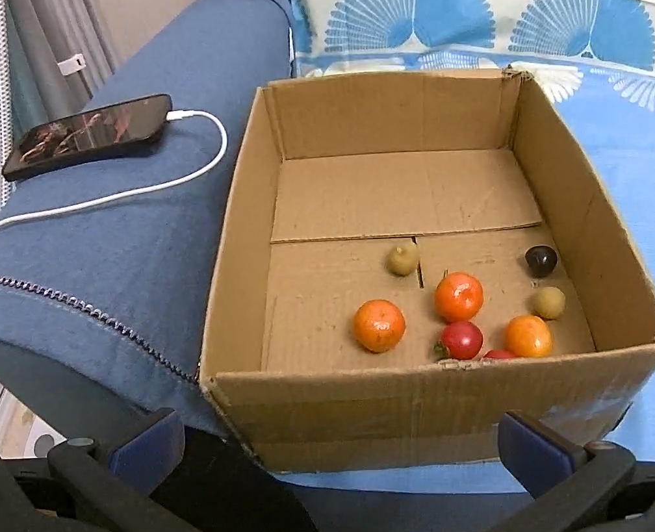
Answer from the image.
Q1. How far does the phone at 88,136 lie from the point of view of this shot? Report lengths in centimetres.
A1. 37.6

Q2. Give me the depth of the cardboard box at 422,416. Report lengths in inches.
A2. 10.9

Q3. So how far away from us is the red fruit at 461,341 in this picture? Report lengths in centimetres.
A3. 34.2

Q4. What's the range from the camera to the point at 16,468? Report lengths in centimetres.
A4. 8.2

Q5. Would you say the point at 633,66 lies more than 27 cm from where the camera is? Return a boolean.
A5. True

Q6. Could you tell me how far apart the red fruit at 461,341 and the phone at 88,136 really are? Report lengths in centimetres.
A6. 35.3

